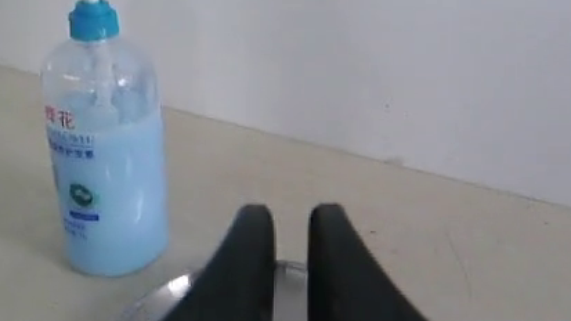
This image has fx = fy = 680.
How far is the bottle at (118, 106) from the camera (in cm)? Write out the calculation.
Real size ≈ 8.4 cm
Edge pixels: (46, 116), (158, 102)
Apparent size = sqrt((158 - 46)^2 + (116 - 102)^2) = 113 px
Depth = focal length * real size / apparent size = 680 * 8.4 / 113 = 50.5 cm
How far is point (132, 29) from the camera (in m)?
0.812
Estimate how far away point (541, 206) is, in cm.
67.0
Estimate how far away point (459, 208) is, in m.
0.665
